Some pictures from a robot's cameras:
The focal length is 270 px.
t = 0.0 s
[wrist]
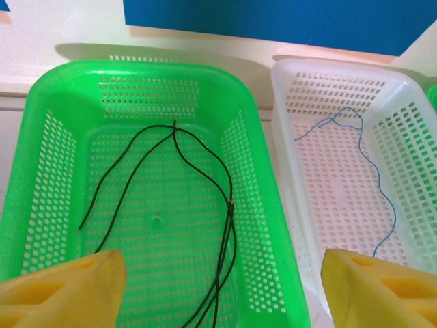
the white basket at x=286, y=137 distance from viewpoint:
332 millimetres
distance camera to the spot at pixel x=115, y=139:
390 millimetres
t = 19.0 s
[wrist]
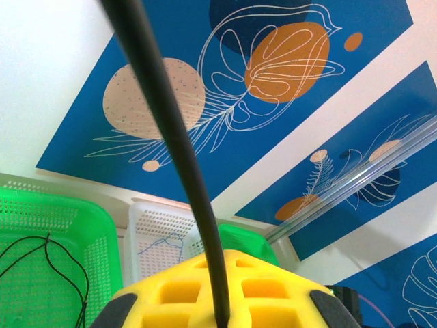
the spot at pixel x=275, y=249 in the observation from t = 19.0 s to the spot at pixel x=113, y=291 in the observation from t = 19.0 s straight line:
690 millimetres
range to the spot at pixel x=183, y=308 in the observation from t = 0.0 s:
313 millimetres
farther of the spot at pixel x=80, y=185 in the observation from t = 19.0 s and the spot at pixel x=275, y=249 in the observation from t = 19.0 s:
the spot at pixel x=275, y=249 in the observation from t = 19.0 s
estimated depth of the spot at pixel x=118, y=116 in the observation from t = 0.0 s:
393 millimetres
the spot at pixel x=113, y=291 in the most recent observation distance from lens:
473 millimetres
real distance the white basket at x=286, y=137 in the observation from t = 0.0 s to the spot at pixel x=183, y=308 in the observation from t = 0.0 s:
239 millimetres
